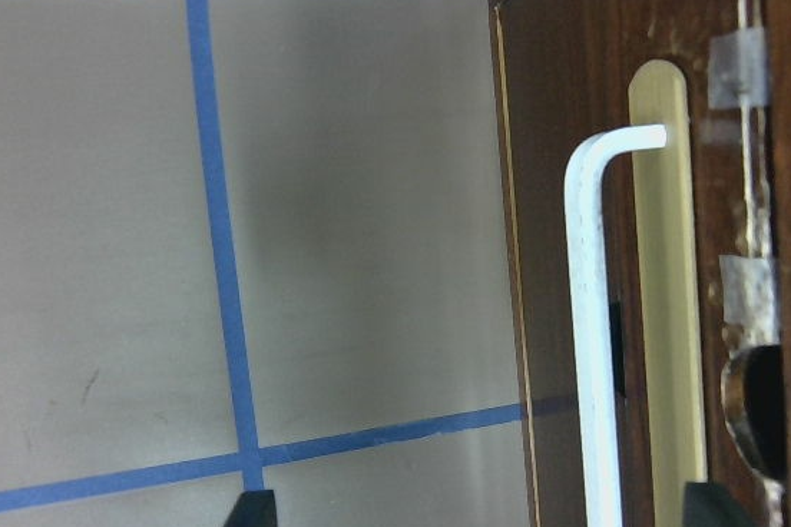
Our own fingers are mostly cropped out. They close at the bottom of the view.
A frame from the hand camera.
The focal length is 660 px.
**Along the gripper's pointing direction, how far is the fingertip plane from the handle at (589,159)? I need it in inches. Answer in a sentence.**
In the pointing direction, the distance still to close between the jaws and the handle at (589,159) is 2.2 in.

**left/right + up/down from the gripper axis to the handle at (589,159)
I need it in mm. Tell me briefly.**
Move 39 mm right and 84 mm up.

